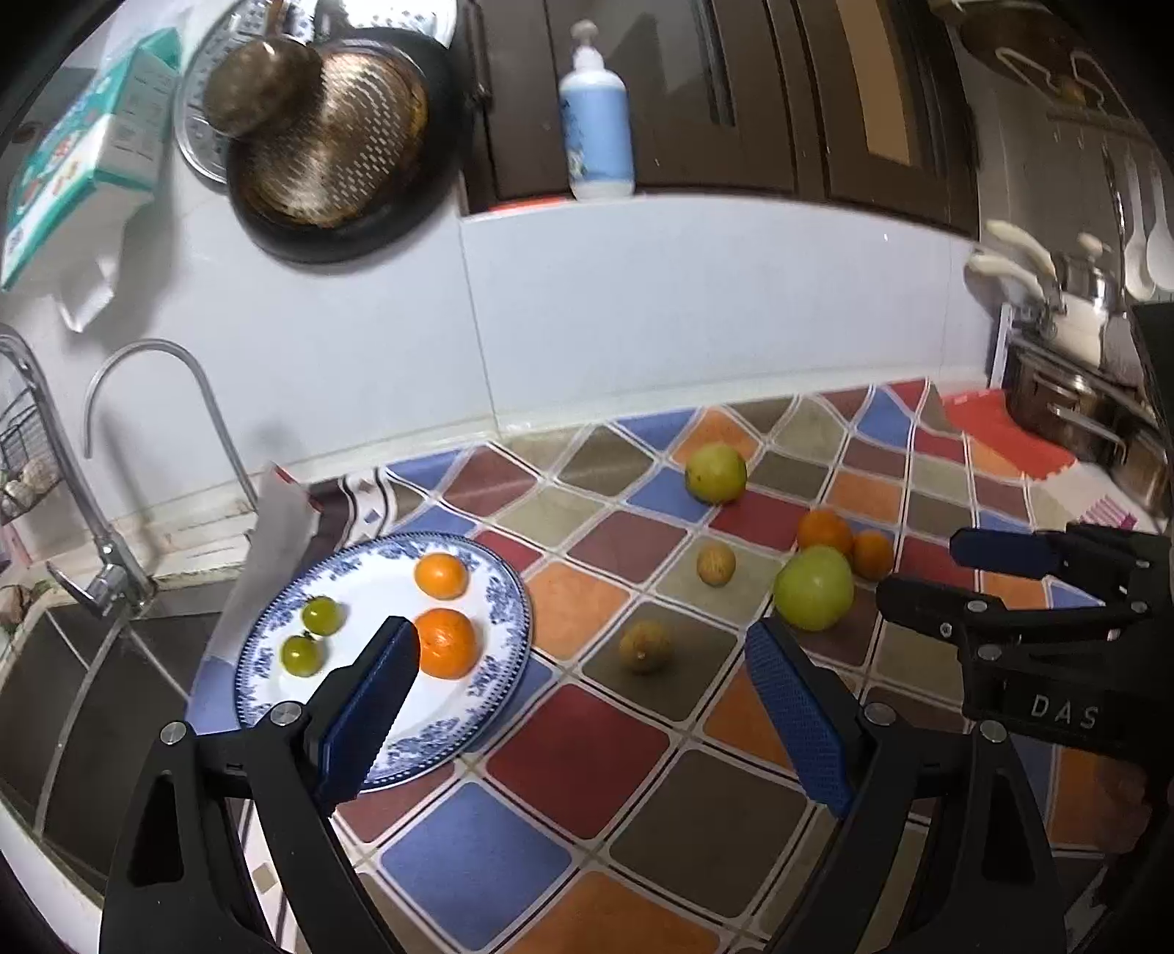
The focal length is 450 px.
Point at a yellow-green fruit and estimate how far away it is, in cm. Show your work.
Pixel: (715, 472)
Opposite edges: (685, 473), (746, 473)
Size in the image = 746 - 685 = 61 px
True size ≈ 4.8 cm
Distance from the camera = focal length * true size / size in the image = 450 * 4.8 / 61 = 35.4 cm
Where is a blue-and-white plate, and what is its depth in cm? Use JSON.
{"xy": [368, 577], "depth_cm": 31.6}
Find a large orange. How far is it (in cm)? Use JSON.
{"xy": [821, 528], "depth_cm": 26.7}
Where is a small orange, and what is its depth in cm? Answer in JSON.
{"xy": [446, 634], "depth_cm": 22.7}
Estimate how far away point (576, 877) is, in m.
0.14
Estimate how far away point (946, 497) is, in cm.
31.4
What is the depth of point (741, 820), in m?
0.15
